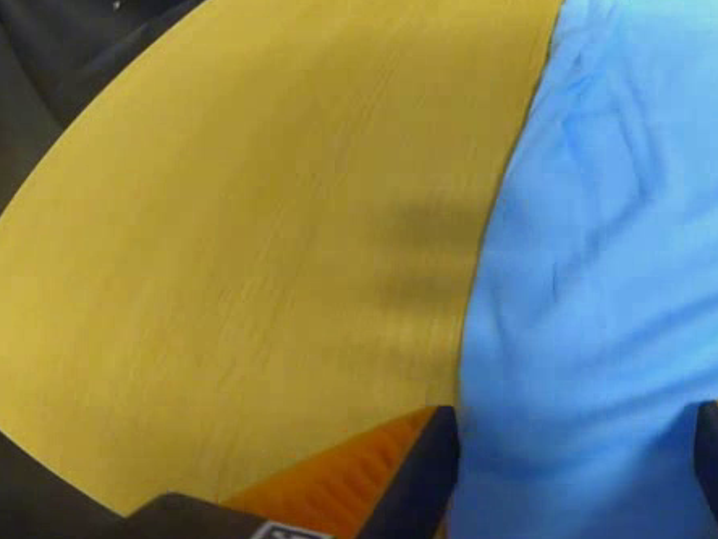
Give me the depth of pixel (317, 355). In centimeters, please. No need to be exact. 19 centimeters
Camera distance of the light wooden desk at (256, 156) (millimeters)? 280 millimeters
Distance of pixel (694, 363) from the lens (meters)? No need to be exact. 0.14 meters
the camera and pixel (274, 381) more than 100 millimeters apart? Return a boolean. true
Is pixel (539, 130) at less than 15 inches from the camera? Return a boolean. true
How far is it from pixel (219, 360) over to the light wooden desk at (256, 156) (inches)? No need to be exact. 5 inches
